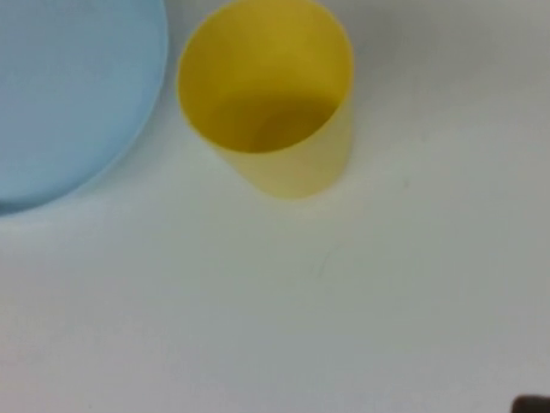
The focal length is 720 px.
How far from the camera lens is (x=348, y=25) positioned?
40.1cm

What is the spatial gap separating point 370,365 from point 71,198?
18.5 cm

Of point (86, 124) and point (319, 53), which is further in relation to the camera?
point (86, 124)

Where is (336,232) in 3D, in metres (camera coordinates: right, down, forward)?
(0.031, 0.013, 0.366)

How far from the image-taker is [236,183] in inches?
15.10

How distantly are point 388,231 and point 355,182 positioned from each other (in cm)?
3.1

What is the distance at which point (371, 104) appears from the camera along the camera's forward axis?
0.384m

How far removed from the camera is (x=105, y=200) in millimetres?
396

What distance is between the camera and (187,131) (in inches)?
15.70

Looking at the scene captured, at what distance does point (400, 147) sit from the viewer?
37.3cm

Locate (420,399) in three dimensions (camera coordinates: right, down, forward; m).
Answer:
(0.067, 0.089, 0.333)

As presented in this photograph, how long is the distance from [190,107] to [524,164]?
0.163 meters

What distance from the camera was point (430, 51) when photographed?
15.20 inches

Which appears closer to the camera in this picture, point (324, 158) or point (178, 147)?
point (324, 158)

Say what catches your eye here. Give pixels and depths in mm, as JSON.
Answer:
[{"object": "plate", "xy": [11, 83], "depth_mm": 431}, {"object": "cup", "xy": [271, 93], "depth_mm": 374}]

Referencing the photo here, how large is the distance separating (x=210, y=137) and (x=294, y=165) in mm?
41

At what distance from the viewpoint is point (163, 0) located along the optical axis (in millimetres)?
413
